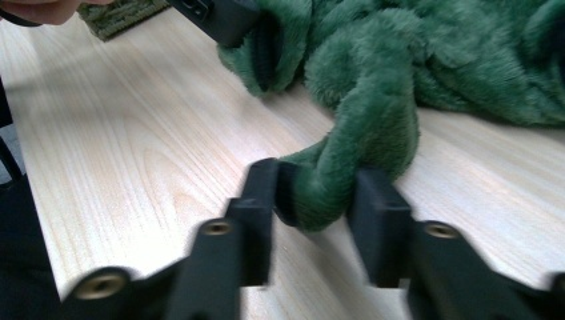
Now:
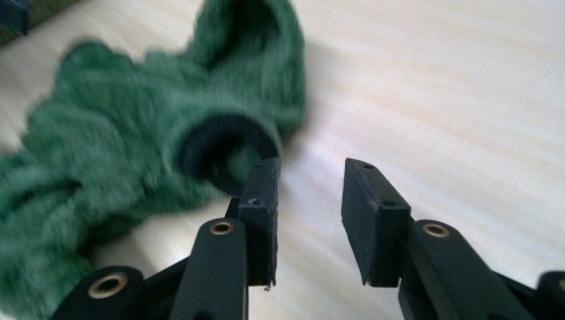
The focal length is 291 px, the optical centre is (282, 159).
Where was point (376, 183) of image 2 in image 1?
on the gripper
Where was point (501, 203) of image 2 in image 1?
out of view
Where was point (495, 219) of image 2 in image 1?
out of view
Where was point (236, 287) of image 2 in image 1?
on the gripper
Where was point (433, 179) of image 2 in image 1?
out of view
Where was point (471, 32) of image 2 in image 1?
out of view
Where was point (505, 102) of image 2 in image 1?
out of view
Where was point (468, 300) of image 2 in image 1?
on the gripper
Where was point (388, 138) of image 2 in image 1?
out of view
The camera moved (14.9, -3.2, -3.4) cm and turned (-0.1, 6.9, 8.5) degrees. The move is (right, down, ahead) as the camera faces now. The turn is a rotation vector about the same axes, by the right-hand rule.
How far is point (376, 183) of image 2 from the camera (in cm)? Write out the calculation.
Same point in image 1: it moves with the camera, so can't triangulate
Depth ≈ 8.2 cm
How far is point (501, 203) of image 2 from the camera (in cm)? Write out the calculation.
Same point in image 1: out of view, so can't triangulate
Depth ≈ 14.5 cm
